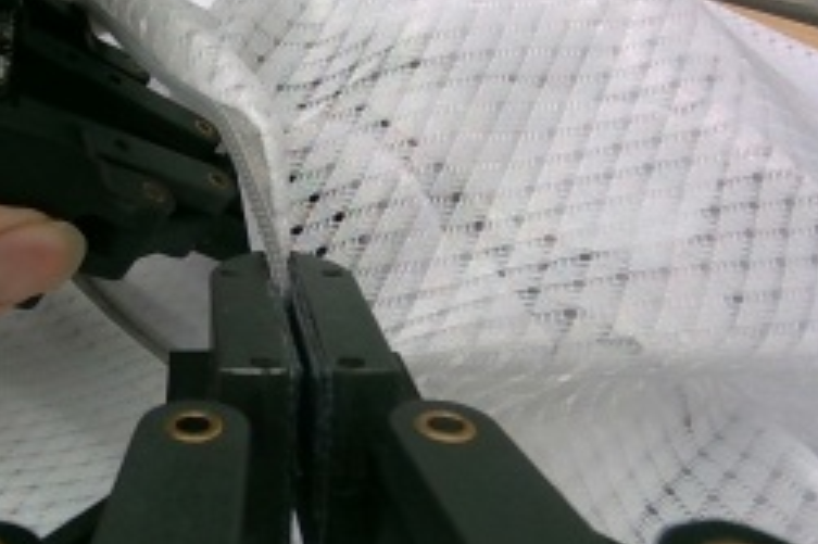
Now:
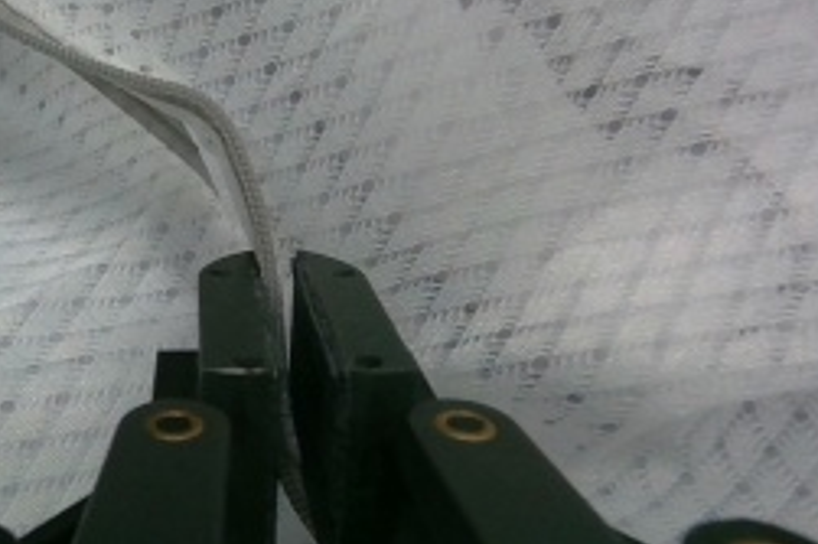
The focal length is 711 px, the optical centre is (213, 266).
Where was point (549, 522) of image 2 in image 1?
on the gripper
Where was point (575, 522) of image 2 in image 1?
on the gripper
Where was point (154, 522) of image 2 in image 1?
on the gripper
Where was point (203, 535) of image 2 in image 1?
on the gripper
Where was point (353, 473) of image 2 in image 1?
on the gripper
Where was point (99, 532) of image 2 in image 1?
on the gripper
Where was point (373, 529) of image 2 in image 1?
on the gripper
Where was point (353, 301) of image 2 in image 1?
on the gripper
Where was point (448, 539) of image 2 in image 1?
on the gripper
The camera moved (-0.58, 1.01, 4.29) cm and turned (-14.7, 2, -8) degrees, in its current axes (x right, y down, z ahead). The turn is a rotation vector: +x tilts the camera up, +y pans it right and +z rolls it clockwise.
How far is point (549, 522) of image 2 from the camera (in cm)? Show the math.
Match in image 1: it moves with the camera, so can't triangulate
Estimated depth ≈ 5.4 cm
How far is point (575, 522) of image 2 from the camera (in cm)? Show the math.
Match in image 1: it moves with the camera, so can't triangulate
Estimated depth ≈ 5.4 cm
